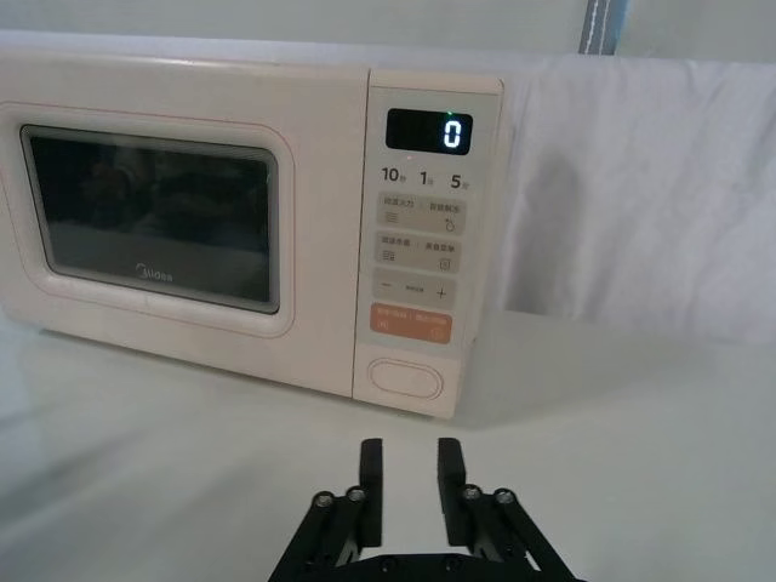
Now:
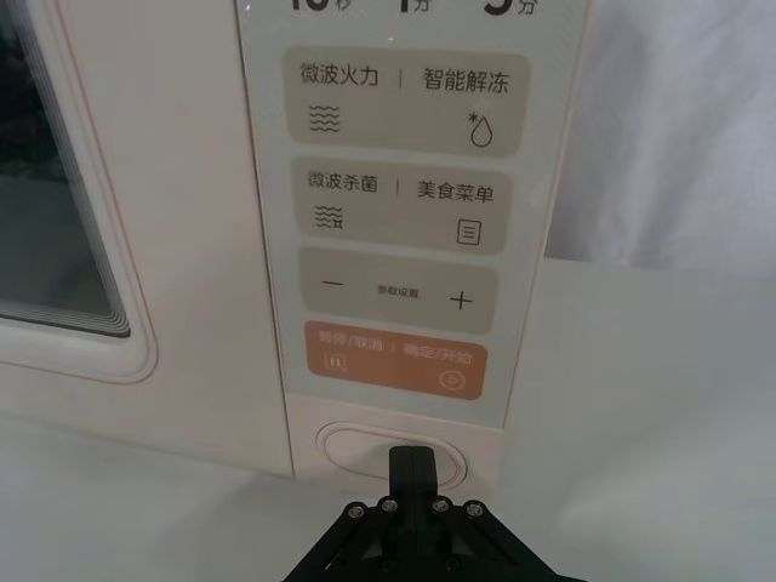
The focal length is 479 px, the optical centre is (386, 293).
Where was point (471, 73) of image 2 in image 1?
[446, 205]
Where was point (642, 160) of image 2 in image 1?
[581, 249]
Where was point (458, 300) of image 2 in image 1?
[440, 293]
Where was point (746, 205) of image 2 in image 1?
[654, 284]
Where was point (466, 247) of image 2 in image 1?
[443, 270]
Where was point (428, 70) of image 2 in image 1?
[431, 203]
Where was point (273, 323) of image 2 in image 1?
[356, 303]
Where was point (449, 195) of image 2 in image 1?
[437, 249]
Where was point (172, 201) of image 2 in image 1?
[320, 246]
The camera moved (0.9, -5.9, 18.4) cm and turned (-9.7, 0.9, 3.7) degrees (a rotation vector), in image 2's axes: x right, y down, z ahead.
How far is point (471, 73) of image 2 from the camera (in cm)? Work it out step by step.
Same point in image 1: (446, 205)
Lens distortion: small
Without the rotation = (446, 205) rotated by (9.7, -0.9, -3.7) degrees = (432, 114)
Shift in y = 114 - 73 = 41 px
Pixels from centre = 114 - 293 = -179 px
Depth = (focal length * move down - pixels from centre * move ahead) / shift = (479 * (-5.9) - (-179) * 18.4) / 41 = (-2826.1 - (-3293.6)) / 41 = 467.5 / 41 = 11.4 cm
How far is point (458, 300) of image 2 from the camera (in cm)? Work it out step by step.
Same point in image 1: (440, 293)
Lens distortion: small
Without the rotation = (440, 293) rotated by (9.7, -0.9, -3.7) degrees = (430, 208)
Shift in y = 208 - 300 = -92 px
Pixels from centre = 208 - 293 = -85 px
Depth = (focal length * move down - pixels from centre * move ahead) / shift = (479 * (-5.9) - (-85) * 18.4) / (-92) = (-2826.1 - (-1564)) / (-92) = -1262.1 / (-92) = 13.7 cm
